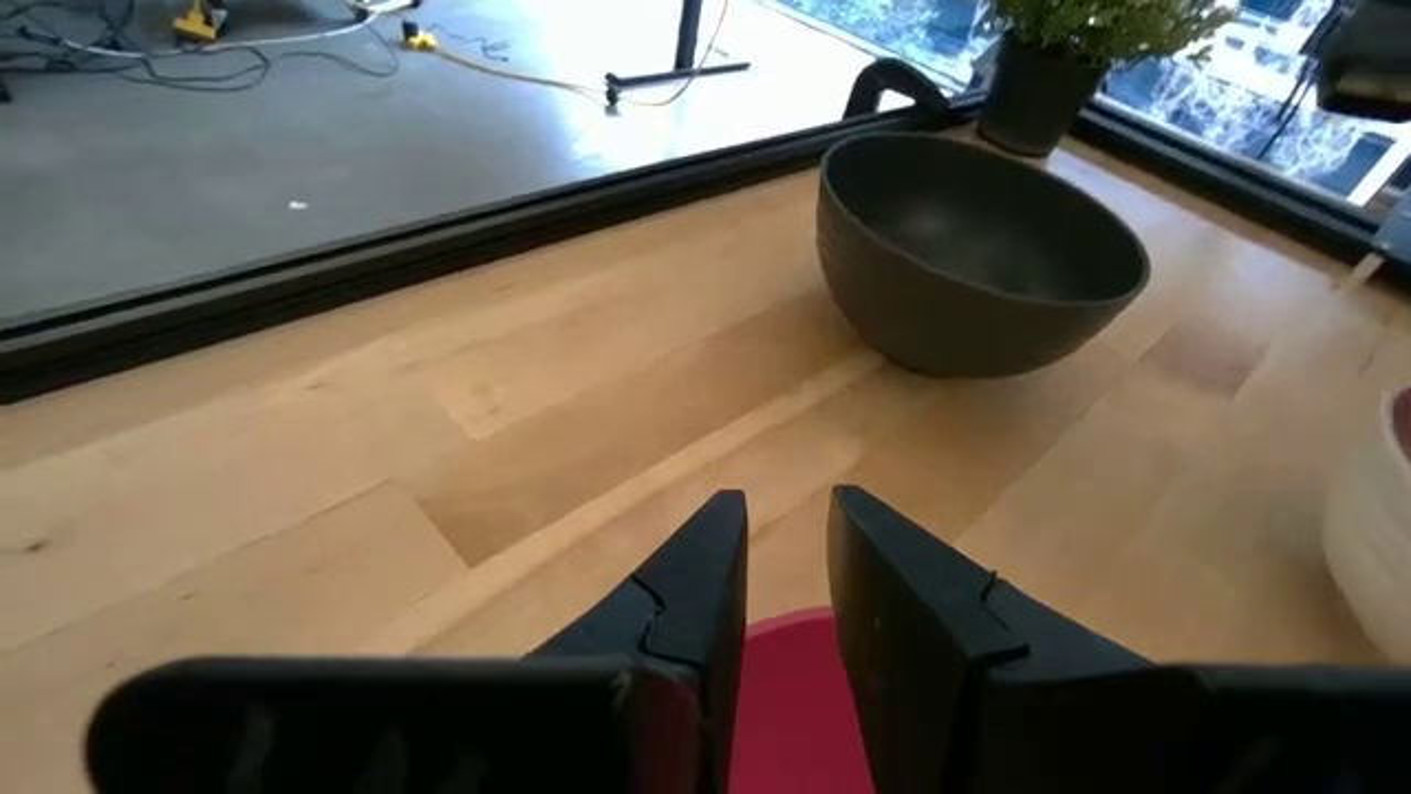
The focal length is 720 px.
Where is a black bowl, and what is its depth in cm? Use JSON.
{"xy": [982, 265], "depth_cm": 39.0}
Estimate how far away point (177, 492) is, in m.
0.228
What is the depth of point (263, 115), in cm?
203.7
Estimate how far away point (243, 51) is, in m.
2.296
